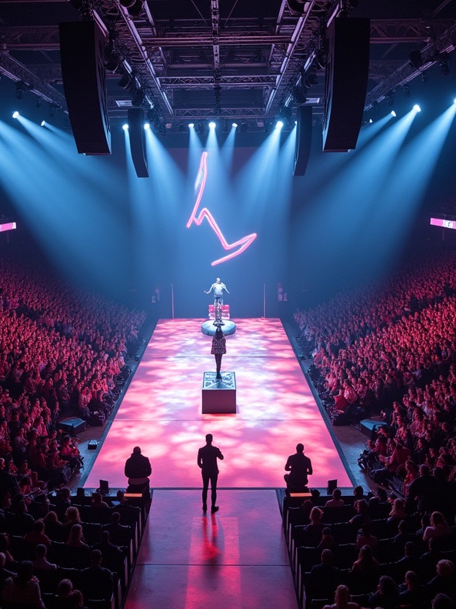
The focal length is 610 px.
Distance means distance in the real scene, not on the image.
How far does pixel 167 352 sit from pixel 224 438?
7.74 meters

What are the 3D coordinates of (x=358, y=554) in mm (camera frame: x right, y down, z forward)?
(1401, 2678, 6722)

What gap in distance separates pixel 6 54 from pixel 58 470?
9678 mm

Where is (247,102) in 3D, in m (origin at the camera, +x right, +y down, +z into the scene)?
(0.69, -7.21, 21.57)

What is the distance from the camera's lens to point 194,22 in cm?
1316

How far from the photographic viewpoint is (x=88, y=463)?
467 inches

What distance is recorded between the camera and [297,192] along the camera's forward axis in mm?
26669

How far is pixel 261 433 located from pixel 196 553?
16.0 ft

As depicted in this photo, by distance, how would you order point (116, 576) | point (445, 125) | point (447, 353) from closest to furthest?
point (116, 576), point (447, 353), point (445, 125)

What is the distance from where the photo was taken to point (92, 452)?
40.6 ft

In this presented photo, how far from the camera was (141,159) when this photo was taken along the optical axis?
15.8m

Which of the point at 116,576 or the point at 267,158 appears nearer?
the point at 116,576

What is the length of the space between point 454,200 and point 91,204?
15.2 m

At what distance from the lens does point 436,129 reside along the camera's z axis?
24714 mm

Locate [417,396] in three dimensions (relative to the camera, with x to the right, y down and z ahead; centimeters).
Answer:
(385, 186, 1264)

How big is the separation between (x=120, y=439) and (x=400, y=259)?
17.0 meters

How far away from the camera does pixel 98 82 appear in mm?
8257

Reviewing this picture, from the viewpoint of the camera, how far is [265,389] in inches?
642

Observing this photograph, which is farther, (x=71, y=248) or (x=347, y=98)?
(x=71, y=248)

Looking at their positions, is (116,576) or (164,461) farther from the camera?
(164,461)

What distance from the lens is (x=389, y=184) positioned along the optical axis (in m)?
26.6

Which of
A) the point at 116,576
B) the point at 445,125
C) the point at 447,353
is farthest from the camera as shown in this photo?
the point at 445,125

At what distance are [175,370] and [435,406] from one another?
8.35 metres
